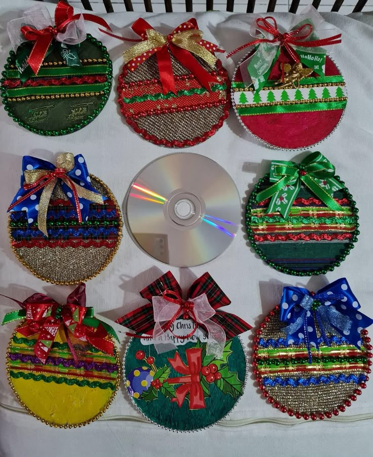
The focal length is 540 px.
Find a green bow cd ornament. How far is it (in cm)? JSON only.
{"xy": [302, 217], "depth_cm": 58.4}
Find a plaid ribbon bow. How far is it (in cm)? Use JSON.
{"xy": [195, 290], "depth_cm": 56.7}
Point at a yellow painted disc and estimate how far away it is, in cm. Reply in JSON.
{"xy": [62, 380], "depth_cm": 57.2}
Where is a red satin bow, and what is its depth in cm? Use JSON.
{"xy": [288, 38], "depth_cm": 57.7}
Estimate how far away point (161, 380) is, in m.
0.57
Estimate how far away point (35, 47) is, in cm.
57.4
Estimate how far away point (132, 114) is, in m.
0.59
